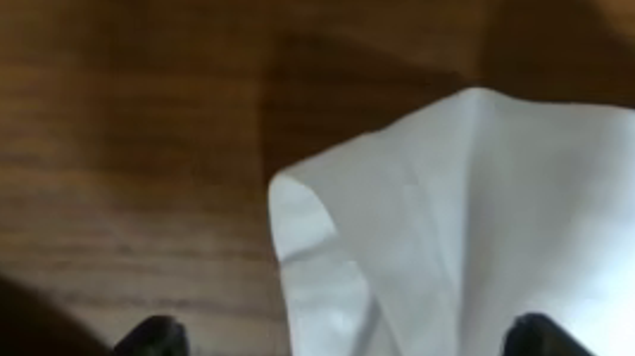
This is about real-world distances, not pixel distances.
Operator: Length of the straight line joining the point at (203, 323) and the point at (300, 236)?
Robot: 0.026 meters
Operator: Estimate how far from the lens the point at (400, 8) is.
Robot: 0.151 meters
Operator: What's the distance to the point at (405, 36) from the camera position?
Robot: 0.153 meters
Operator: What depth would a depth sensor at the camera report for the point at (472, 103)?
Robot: 0.158 meters
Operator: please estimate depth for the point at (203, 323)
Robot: 0.159 meters
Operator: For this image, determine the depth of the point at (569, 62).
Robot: 0.156 meters
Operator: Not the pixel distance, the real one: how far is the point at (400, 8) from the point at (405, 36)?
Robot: 0.006 meters
